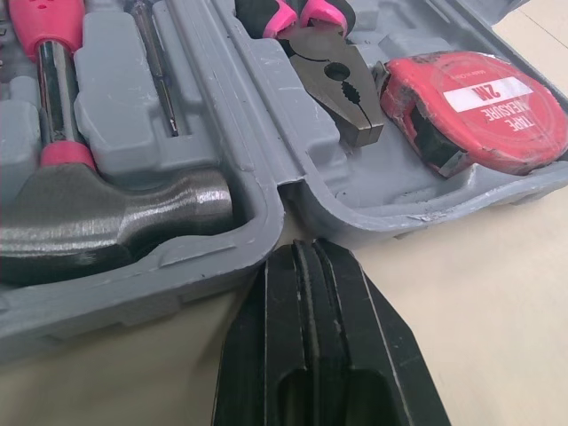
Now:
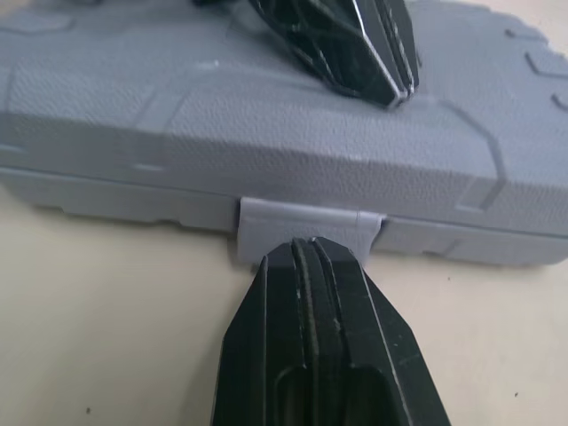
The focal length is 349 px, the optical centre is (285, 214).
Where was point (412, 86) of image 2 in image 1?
moved
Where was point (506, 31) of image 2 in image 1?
out of view
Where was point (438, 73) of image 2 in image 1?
out of view
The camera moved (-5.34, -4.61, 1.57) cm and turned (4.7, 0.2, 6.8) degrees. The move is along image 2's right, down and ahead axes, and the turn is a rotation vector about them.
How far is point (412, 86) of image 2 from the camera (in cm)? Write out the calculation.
Same point in image 1: it moved, so can't triangulate
Depth ≈ 8.7 cm
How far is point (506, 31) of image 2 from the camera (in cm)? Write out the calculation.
Same point in image 1: out of view, so can't triangulate
Depth ≈ 13.6 cm
